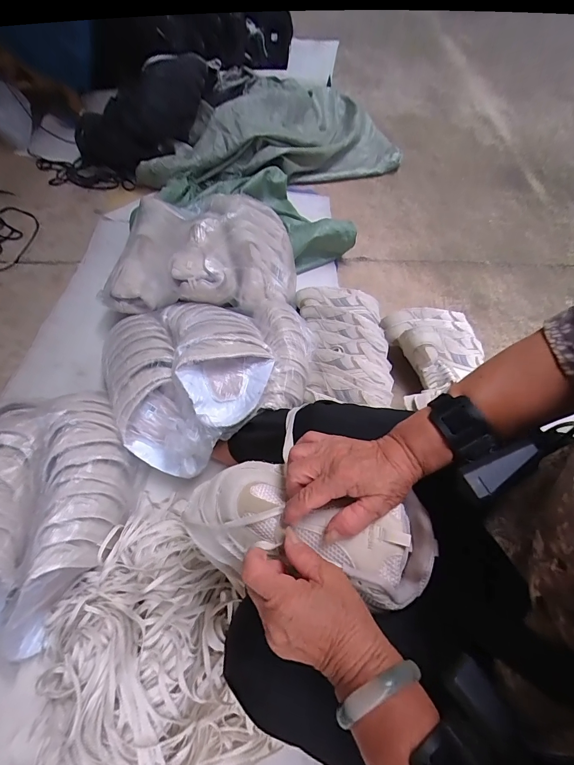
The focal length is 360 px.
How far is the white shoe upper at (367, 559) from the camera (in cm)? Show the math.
Edge pixels: (183, 520), (437, 551)
Actual span ≈ 26.1 cm
Span in the image = sqrt((437 - 183)^2 + (551 - 520)^2) = 256 px
Distance = focal length * actual span / span in the image = 360 * 26.1 / 256 = 36.7 cm
